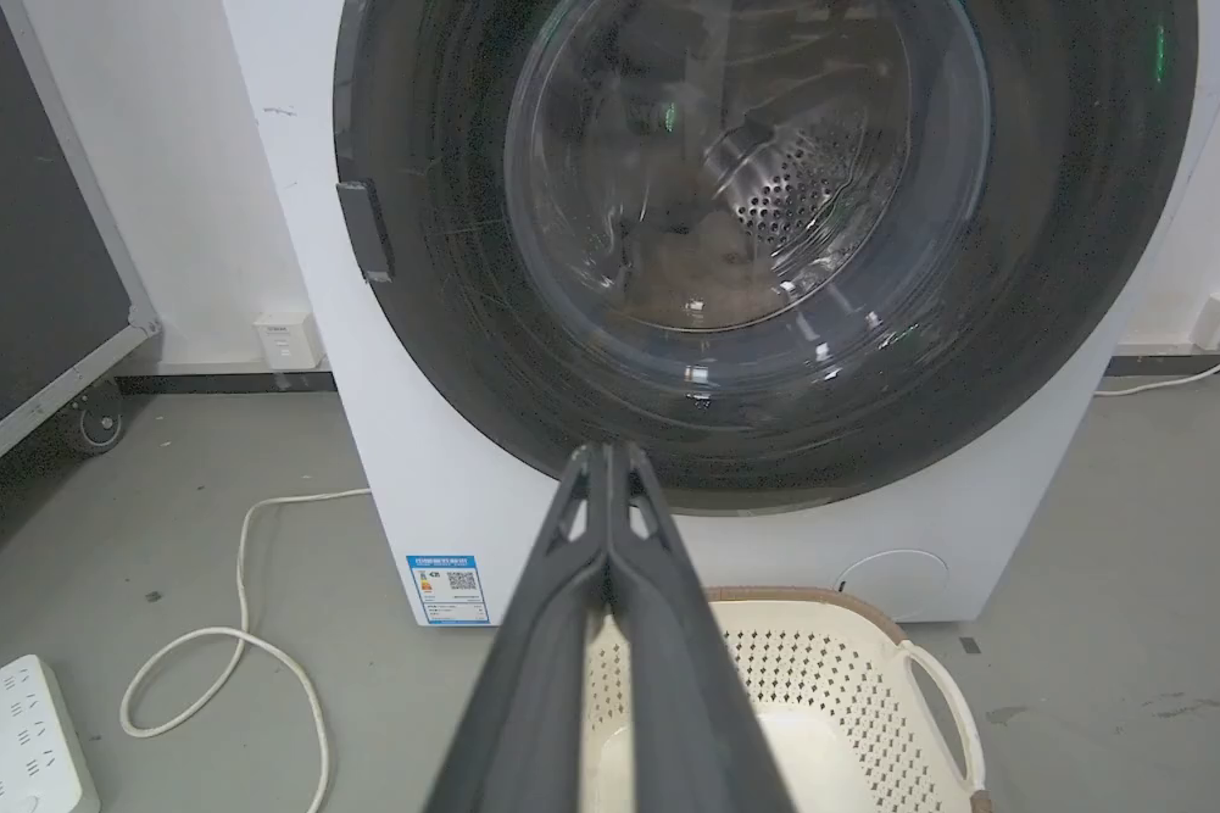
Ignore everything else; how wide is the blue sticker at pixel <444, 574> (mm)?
69
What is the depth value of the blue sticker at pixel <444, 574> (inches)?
24
